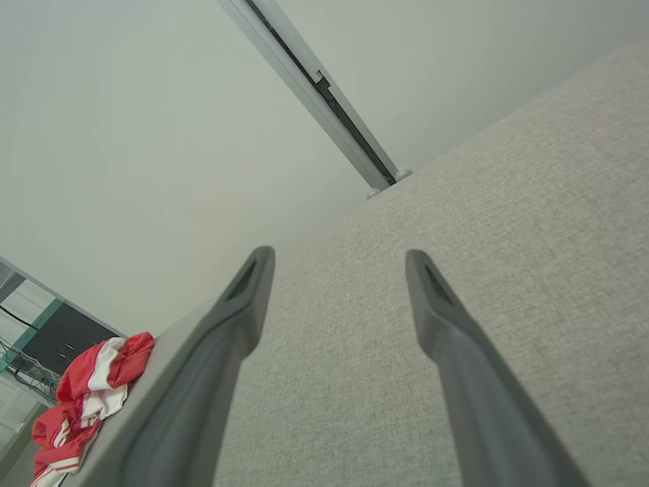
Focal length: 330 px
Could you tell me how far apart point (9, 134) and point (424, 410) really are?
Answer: Approximately 39.2 in.
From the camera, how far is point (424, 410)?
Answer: Approximately 7.0 in.
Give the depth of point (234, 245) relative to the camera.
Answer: Approximately 34.1 in.
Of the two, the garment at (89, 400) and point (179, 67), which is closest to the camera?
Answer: The garment at (89, 400).
